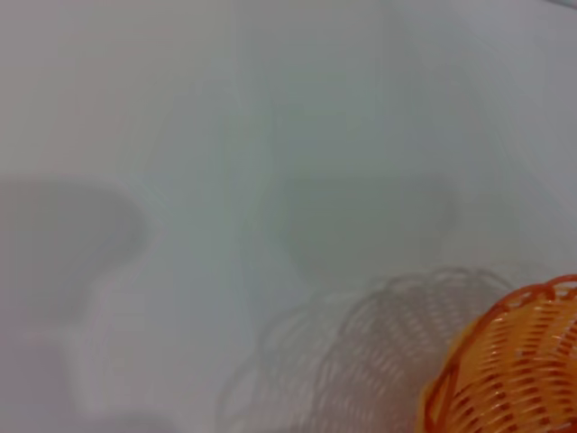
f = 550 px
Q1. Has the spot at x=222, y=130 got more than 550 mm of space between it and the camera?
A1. nope

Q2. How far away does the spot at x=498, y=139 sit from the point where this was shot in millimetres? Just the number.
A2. 343

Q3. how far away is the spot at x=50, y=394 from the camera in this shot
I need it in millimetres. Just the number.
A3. 175

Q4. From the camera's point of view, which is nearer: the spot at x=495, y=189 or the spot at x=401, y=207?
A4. spot at x=401, y=207

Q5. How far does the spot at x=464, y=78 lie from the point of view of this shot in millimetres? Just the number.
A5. 345

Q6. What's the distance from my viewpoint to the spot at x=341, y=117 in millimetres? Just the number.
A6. 280

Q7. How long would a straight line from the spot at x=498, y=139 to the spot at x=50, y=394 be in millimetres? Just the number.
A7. 286

